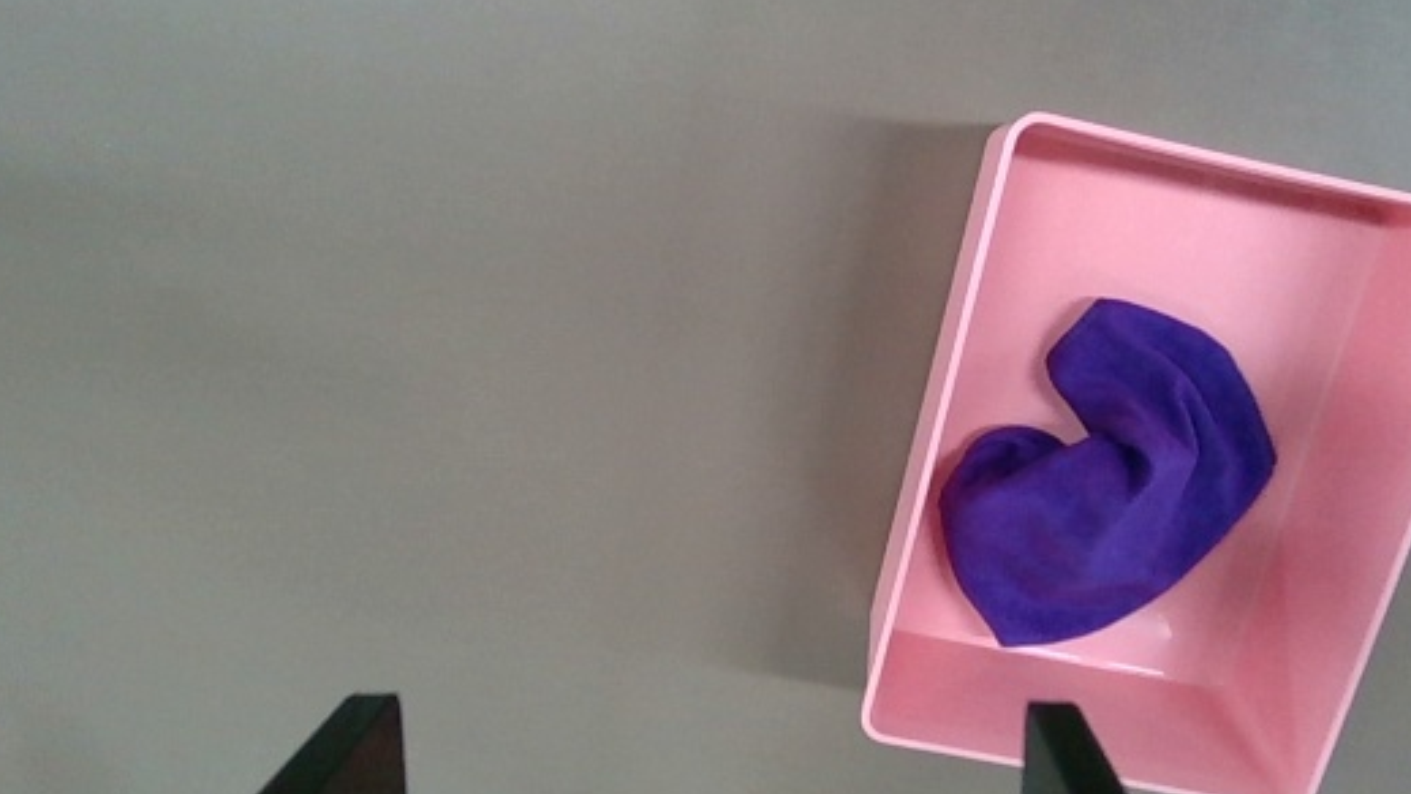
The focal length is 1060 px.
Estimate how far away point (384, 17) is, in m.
0.547
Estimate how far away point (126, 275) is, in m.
0.584
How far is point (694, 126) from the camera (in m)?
0.558
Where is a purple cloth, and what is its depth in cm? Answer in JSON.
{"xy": [1075, 534], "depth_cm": 55.9}
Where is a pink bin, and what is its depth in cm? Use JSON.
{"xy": [1352, 297], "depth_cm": 57.8}
